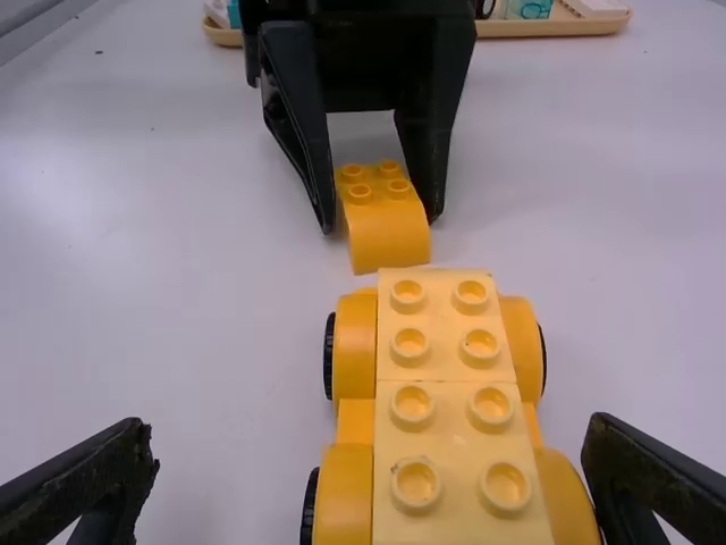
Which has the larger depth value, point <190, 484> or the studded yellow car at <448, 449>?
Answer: point <190, 484>
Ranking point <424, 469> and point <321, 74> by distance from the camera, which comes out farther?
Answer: point <321, 74>
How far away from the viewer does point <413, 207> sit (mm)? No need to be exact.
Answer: approx. 179 mm
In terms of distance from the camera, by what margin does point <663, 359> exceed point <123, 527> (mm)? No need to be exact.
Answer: approx. 64 mm
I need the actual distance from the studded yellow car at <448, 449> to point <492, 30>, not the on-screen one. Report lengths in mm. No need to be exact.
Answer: approx. 382 mm
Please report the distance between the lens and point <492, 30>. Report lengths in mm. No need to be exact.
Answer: approx. 369 mm
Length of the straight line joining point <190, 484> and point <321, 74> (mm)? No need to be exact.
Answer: approx. 180 mm
